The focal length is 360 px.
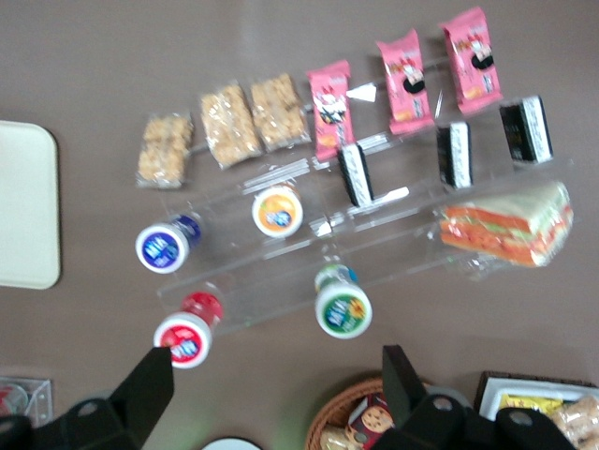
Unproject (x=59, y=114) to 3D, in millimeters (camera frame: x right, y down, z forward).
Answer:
(-376, -171, 551)

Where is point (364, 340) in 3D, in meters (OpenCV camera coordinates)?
(0.105, 0.198, 0.620)

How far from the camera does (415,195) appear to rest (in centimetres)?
56.9

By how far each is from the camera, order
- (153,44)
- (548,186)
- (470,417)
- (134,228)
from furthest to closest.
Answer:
(134,228) → (153,44) → (548,186) → (470,417)

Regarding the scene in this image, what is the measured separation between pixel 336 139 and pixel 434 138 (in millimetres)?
168

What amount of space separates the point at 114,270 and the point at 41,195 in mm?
164

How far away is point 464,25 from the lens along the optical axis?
467 millimetres

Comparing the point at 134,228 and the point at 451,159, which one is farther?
the point at 134,228

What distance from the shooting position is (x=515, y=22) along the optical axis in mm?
519

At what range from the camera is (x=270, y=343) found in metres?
0.622

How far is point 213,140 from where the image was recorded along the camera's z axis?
522 millimetres

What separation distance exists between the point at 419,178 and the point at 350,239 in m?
0.145

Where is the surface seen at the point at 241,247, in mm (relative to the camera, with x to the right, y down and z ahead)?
(-102, 35, 588)

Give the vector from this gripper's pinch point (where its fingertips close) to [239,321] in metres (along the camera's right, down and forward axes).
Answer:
(-0.100, 0.109, 0.459)

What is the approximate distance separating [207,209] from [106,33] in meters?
0.297

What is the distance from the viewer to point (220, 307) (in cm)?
44.5

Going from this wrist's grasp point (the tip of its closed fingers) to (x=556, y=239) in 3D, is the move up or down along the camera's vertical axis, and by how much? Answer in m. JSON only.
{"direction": "up", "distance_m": 0.039}

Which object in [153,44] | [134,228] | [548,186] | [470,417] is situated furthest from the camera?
[134,228]

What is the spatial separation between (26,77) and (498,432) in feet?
2.316

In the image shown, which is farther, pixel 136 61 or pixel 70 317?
pixel 70 317

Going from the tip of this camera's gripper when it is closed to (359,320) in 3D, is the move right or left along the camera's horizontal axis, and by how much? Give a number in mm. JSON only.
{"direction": "right", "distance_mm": 67}

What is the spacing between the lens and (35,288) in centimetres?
60.0

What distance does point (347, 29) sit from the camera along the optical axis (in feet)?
1.719

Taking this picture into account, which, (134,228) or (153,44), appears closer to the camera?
(153,44)

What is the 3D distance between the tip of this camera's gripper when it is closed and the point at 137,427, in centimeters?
6.2

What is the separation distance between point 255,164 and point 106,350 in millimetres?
419

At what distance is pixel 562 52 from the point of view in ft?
1.727
